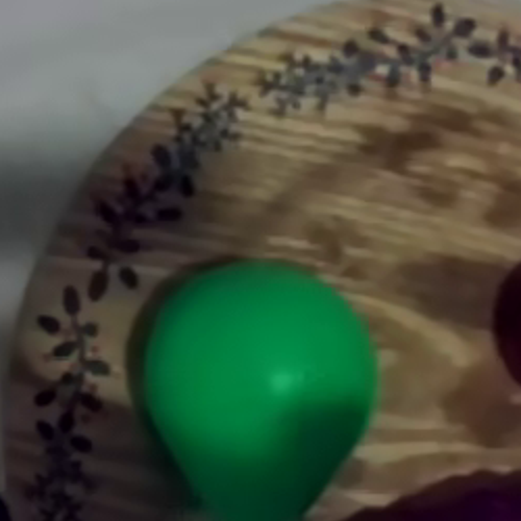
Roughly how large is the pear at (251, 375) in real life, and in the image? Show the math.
Actual size ≈ 7.2 cm
Edge pixels: (183, 485), (313, 276)
Apparent size = sqrt((313 - 183)^2 + (485 - 276)^2) = 246 px
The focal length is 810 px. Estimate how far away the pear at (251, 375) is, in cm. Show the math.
Depth = focal length * actual size / apparent size = 810 * 7.2 / 246 = 23.7 cm
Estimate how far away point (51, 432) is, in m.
0.260
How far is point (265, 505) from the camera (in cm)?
22.6
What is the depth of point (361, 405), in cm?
22.6
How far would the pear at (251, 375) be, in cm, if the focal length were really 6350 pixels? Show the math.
Depth = focal length * actual size / apparent size = 6350 * 7.2 / 246 = 185.9 cm
